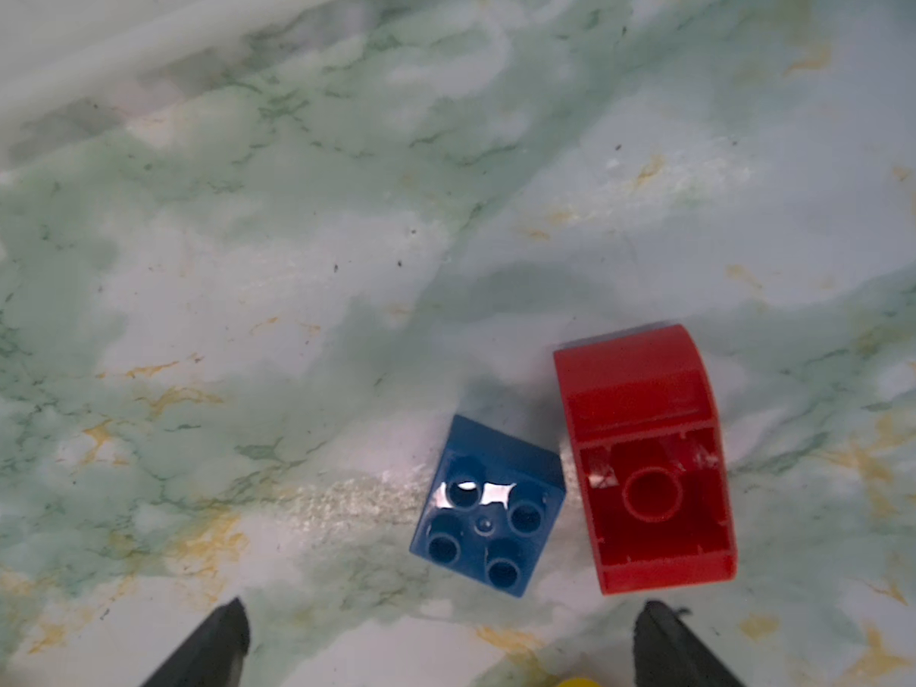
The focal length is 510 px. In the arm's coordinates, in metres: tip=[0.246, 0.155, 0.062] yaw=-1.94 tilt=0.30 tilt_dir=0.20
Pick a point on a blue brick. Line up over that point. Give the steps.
Blue brick: at (485, 504)
Spot straight below the gripper: (451, 523)
Offset right in the picture ≈ 0.008 m
Offset up in the picture ≈ 0.003 m
Picture right, in the arm's axes = (cos(yaw), sin(yaw)) = (cos(-1.94), sin(-1.94)) = (-0.361, -0.933)
Picture up, in the arm's axes = (-sin(yaw), cos(yaw)) = (0.933, -0.361)
Move = offset right · picture right + offset up · picture up = 0.008 · (-0.361, -0.933) + 0.003 · (0.933, -0.361) = (0.000, -0.009) m
New position = tip + move = (0.246, 0.155) + (0.000, -0.009) = (0.246, 0.146) m
Length of the move = √(0.000² + (-0.009)²) = 0.009 m
Lined up before the move (within 0.02 m)? 0.009 < 0.02, so yes
